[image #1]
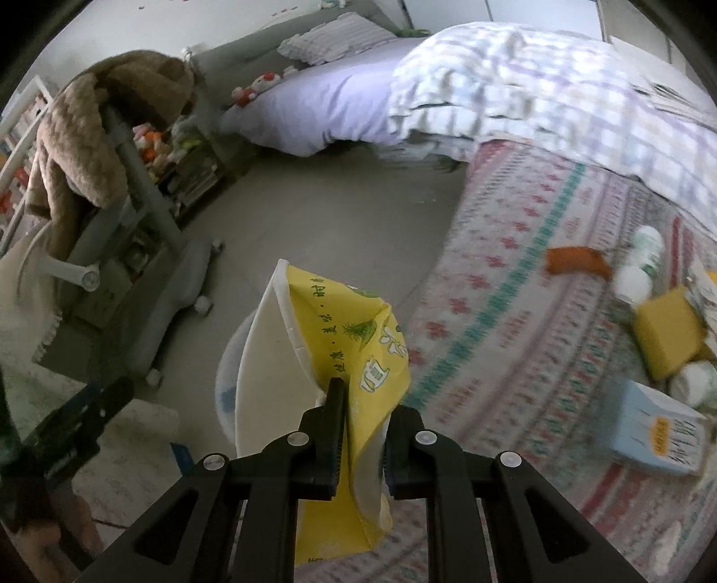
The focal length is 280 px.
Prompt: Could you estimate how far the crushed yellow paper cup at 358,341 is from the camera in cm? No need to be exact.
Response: about 10 cm

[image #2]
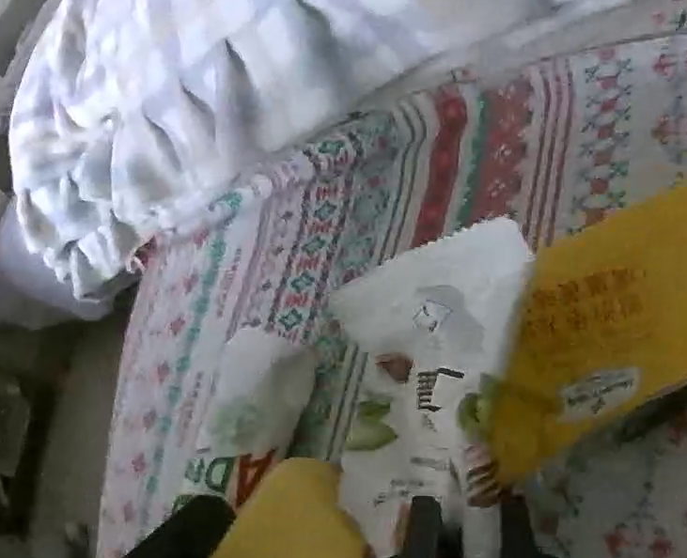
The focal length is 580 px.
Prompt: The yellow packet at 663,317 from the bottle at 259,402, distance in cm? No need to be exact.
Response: about 13 cm

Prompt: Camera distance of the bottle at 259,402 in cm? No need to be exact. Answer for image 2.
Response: about 20 cm

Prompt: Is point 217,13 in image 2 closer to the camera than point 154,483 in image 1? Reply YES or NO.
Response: YES

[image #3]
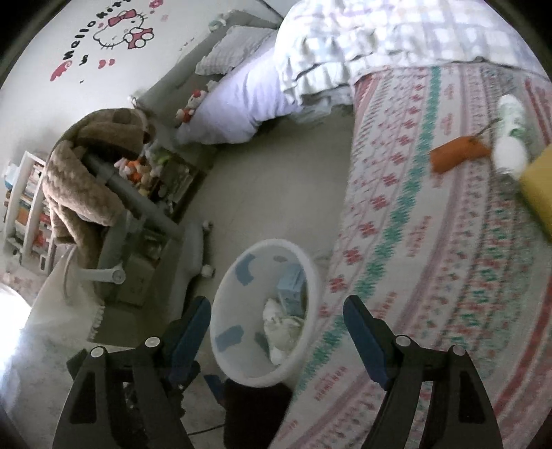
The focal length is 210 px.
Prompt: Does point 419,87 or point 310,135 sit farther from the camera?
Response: point 310,135

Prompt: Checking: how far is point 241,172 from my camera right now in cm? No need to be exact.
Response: about 111 cm

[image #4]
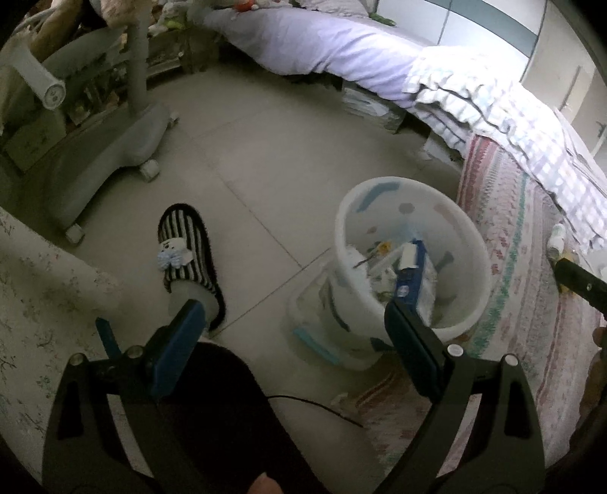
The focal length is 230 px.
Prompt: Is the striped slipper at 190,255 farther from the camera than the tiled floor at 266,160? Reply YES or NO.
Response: NO

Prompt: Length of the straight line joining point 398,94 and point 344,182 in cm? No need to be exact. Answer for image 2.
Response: about 5 cm

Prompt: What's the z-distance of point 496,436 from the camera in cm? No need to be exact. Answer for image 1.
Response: about 16 cm

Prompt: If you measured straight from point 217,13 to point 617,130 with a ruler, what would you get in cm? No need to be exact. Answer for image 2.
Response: about 17 cm

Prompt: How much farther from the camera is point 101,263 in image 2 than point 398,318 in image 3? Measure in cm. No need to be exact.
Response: 37 cm

